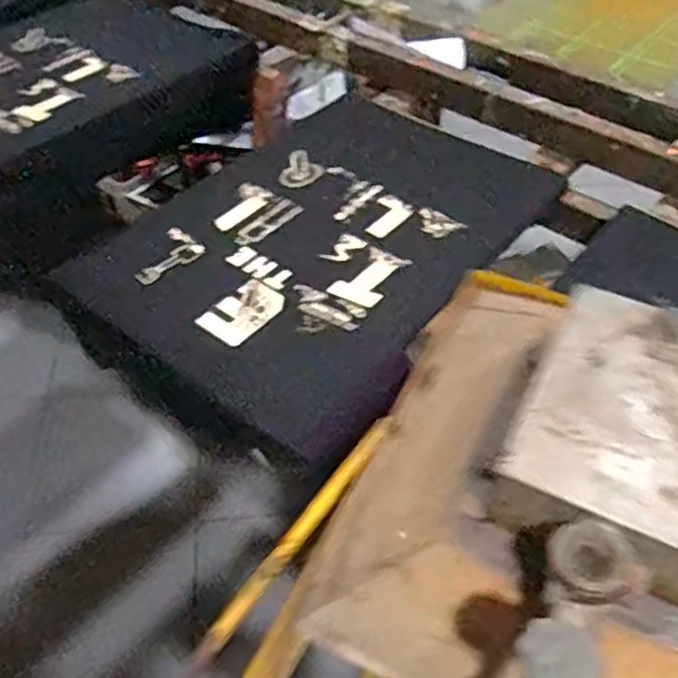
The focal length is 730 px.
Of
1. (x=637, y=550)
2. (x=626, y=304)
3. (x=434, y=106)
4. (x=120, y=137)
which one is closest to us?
(x=637, y=550)

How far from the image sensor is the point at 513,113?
1.16m

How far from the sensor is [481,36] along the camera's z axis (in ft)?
4.12

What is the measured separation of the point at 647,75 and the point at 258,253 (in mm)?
843

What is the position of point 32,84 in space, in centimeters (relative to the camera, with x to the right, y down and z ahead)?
(-52.1, -43.3, 124.0)

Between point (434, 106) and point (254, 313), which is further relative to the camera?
point (434, 106)

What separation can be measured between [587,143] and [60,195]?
93.2 centimetres

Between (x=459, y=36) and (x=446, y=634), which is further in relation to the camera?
(x=459, y=36)

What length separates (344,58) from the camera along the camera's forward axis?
1.29m

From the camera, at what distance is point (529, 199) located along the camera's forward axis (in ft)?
3.45

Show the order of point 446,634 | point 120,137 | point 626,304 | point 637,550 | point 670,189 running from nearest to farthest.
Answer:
point 637,550 < point 446,634 < point 626,304 < point 670,189 < point 120,137

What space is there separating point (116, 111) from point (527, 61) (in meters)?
0.72

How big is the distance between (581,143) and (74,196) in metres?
0.91

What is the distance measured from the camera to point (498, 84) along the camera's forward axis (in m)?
1.20

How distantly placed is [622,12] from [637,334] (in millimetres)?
1096

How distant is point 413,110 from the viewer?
47.87 inches

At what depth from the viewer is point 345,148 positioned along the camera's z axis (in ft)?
3.65

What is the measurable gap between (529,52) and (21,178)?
2.948 ft

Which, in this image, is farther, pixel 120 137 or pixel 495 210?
pixel 120 137

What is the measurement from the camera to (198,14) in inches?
60.41

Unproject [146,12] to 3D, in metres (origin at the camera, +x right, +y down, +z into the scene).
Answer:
(-0.413, -0.701, 1.557)

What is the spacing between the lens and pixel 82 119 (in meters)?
1.25

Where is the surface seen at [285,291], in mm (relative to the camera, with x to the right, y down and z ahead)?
(-64, -58, 883)
